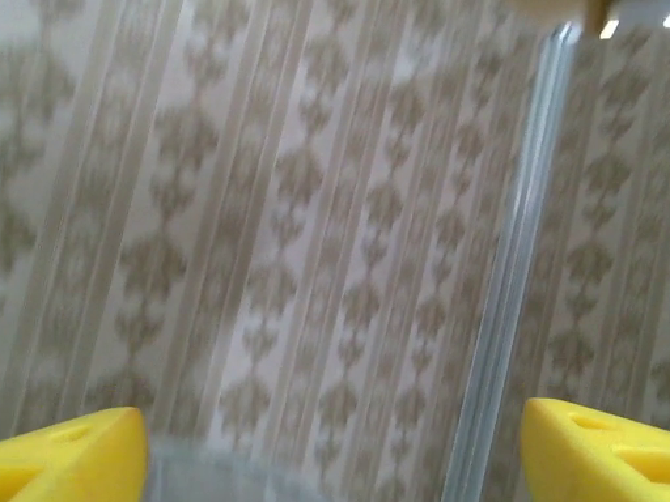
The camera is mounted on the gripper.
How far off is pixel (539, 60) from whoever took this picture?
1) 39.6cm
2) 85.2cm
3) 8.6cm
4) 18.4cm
2) 85.2cm

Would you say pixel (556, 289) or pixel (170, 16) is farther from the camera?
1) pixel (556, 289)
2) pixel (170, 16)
1) pixel (556, 289)

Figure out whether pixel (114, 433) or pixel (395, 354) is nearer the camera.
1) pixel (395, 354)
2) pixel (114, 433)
2) pixel (114, 433)

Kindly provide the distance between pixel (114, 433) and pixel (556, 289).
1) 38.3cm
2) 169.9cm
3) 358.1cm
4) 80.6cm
4) 80.6cm

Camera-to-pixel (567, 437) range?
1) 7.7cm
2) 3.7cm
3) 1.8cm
1) 7.7cm

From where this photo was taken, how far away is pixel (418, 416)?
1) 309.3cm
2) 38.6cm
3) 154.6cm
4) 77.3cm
4) 77.3cm

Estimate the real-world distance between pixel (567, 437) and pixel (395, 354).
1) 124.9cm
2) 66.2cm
2) 66.2cm

